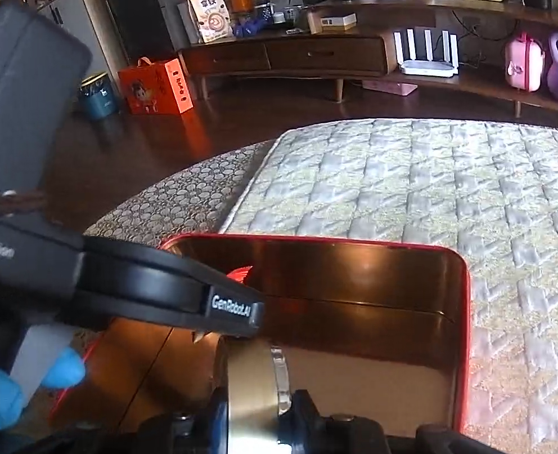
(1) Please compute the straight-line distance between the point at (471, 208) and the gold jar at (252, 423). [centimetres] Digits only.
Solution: 28.8
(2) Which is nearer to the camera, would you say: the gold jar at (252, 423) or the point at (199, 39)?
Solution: gold jar at (252, 423)
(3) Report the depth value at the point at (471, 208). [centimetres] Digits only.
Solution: 32.9
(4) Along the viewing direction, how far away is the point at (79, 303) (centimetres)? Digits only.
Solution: 10.3
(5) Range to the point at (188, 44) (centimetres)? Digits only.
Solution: 215.9
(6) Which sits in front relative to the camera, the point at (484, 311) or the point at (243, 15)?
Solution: point at (484, 311)
